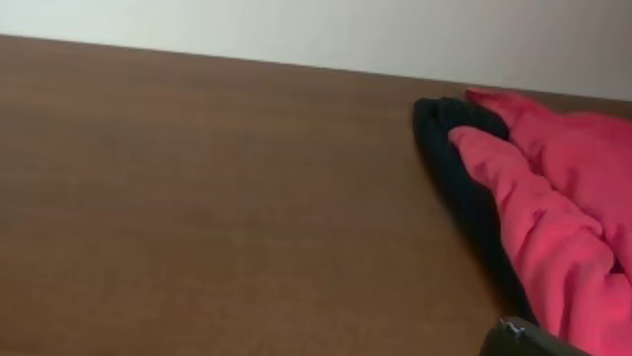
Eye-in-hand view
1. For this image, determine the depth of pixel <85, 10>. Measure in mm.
569
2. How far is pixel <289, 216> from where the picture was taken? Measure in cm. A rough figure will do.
42
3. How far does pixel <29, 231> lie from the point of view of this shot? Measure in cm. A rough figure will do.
35
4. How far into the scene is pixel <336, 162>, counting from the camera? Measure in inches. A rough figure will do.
19
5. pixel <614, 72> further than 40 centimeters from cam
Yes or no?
Yes.
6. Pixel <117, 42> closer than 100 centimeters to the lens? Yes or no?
Yes.
